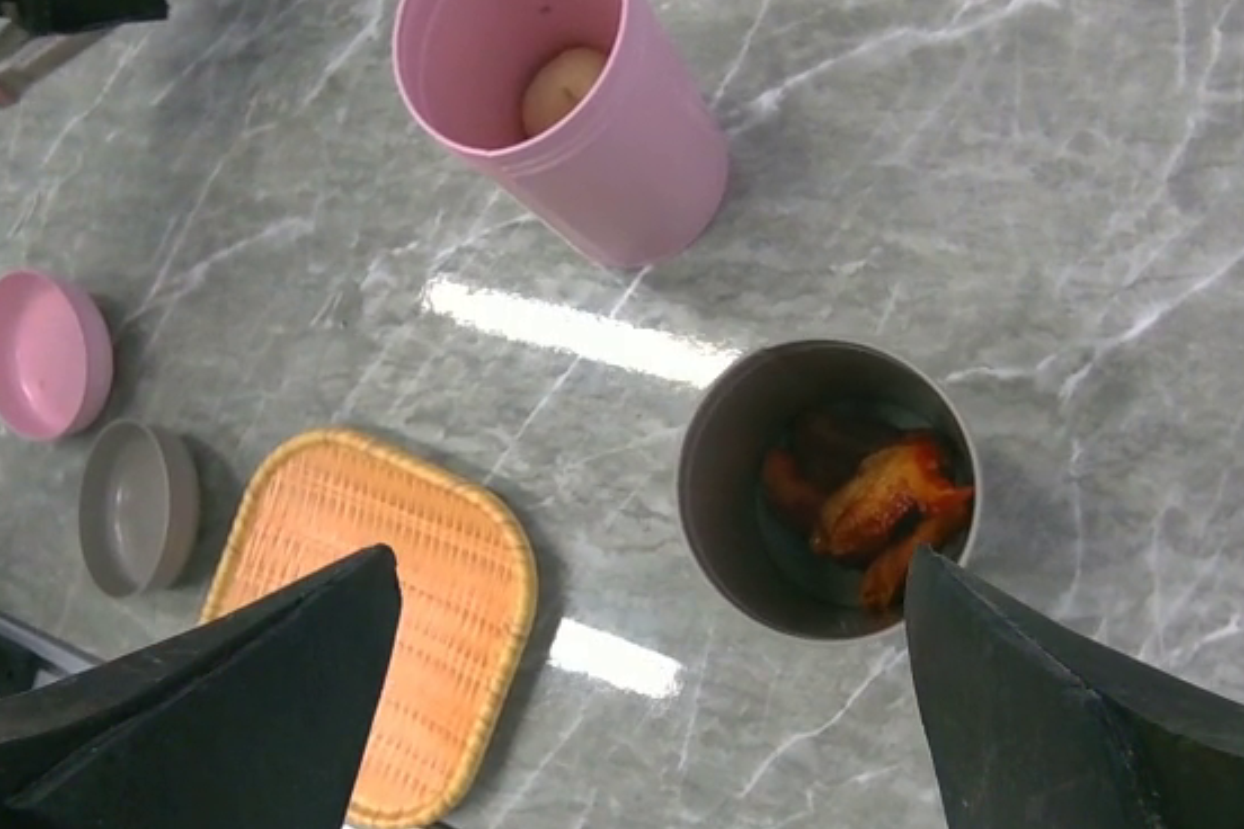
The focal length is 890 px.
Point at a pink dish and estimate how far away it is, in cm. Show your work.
Location: (41, 339)
Edges: (43, 275), (43, 440)
Span in pixels = 440 - 275 = 165 px
Actual span ≈ 10.9 cm
Depth = focal length · actual span / span in pixels = 890 · 10.9 / 165 = 58.8 cm
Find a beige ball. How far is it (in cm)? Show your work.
Location: (562, 82)
Edges: (521, 125), (595, 50)
Span in pixels = √((595 - 521)² + (125 - 50)²) = 105 px
Actual span ≈ 5.3 cm
Depth = focal length · actual span / span in pixels = 890 · 5.3 / 105 = 44.9 cm
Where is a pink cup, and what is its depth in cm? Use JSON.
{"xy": [623, 176], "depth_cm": 39.0}
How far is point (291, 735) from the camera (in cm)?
10.9
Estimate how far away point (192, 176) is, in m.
0.586
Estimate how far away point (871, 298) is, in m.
0.452
